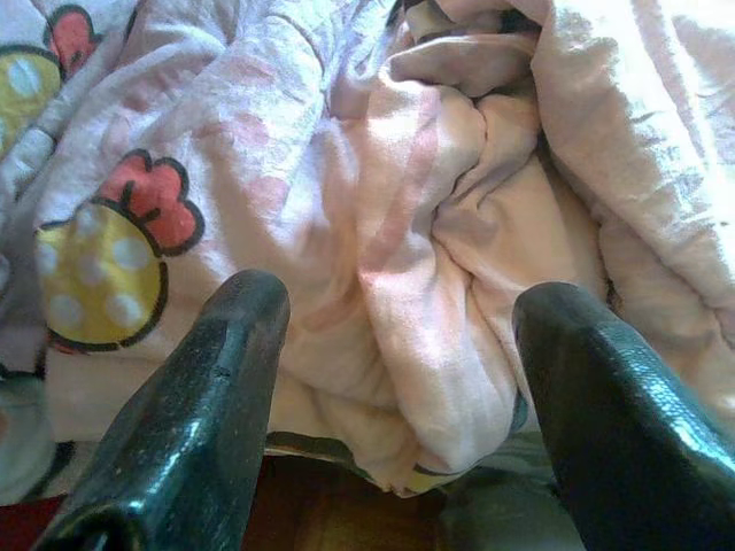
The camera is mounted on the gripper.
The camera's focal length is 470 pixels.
### Where along the depth axis is the point at (26, 191), counting from the camera, in centimetres? Round it.
Estimated at 22 cm.

### If I'm looking through this camera, how far away is the point at (110, 211), in centimetres? Round it.
About 20 cm from the camera.

### Checking: how far is the point at (365, 412) from my camera right now, in centimetres? Round it.
21 cm or so.

### i need the depth for the point at (272, 171)
Measure in centimetres. Round it.
Depth: 20 cm.

### Can you tell me which is farther away, the point at (397, 463) or the point at (385, 285)?
Farther: the point at (397, 463)

